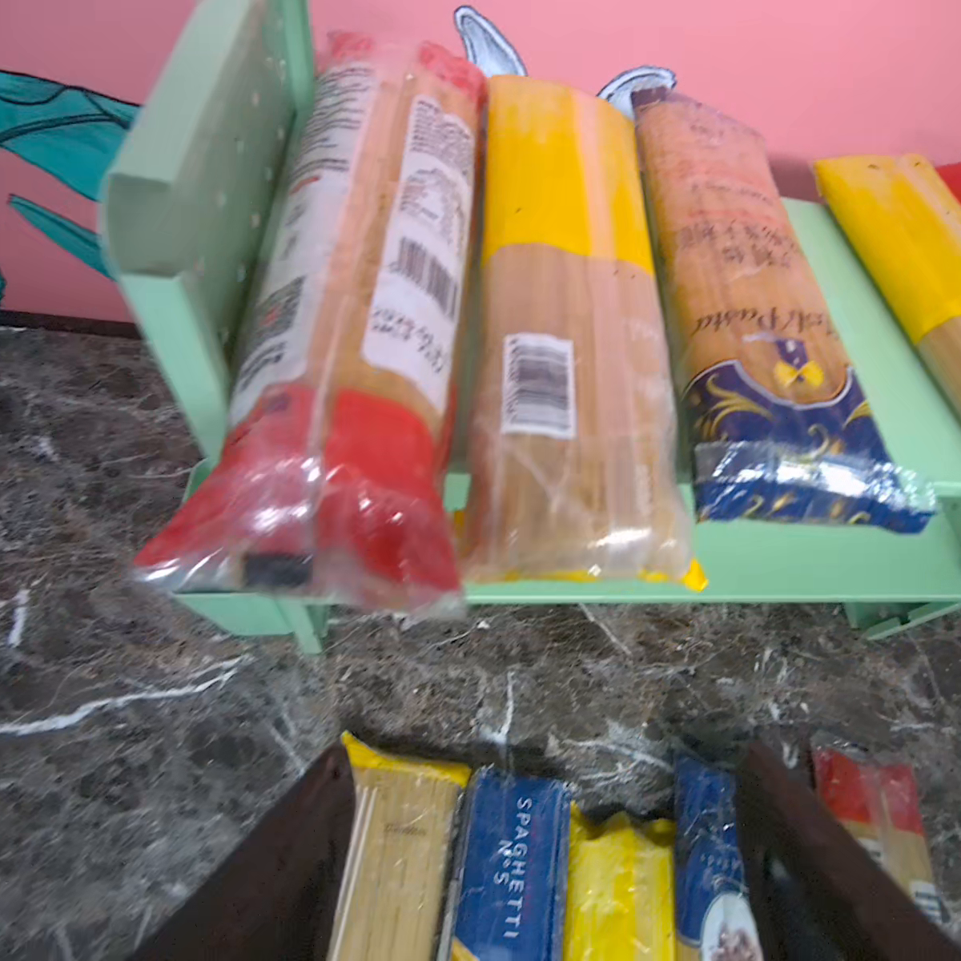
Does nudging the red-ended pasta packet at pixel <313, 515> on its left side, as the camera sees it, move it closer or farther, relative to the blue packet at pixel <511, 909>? closer
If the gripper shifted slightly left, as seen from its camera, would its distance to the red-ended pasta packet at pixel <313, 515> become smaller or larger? smaller
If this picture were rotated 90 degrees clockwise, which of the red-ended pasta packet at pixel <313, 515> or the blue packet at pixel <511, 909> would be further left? the blue packet
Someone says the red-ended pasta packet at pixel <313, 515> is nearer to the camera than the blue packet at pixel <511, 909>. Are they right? yes
